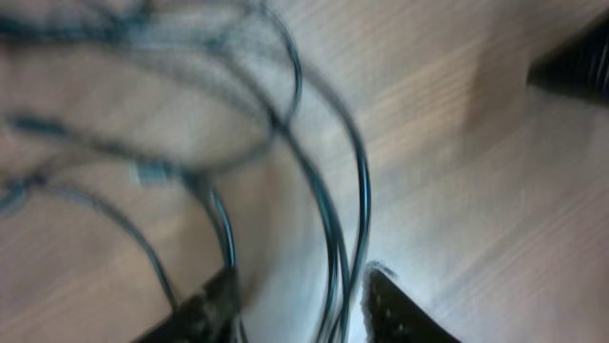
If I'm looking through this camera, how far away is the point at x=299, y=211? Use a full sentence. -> The camera is separated from the point at x=299, y=211 by 25.1 centimetres.
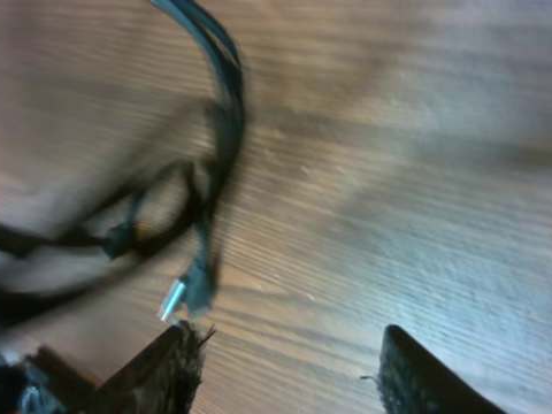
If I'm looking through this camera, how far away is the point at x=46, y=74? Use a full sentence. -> The camera is separated from the point at x=46, y=74 by 26.2 centimetres.
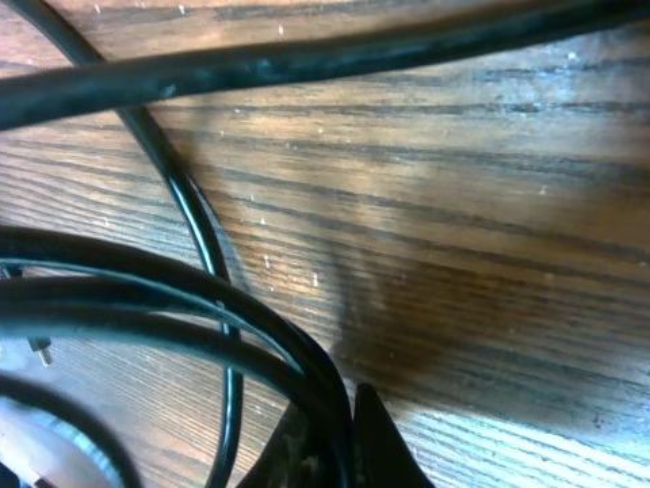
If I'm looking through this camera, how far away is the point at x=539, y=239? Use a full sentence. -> The camera is separated from the point at x=539, y=239 by 6.2 centimetres.
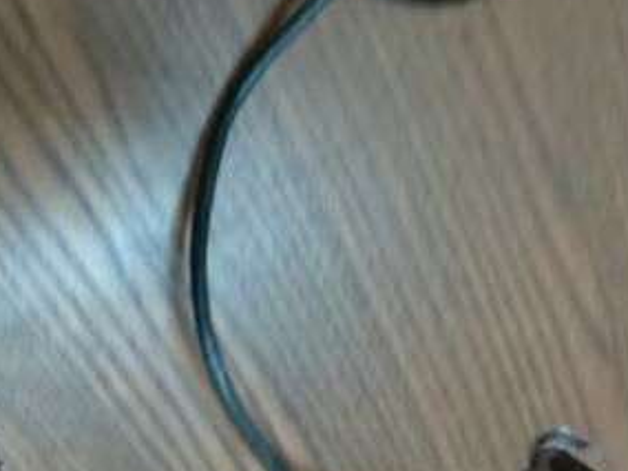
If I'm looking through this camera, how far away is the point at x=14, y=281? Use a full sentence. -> The camera is separated from the point at x=14, y=281 by 17.2 centimetres.
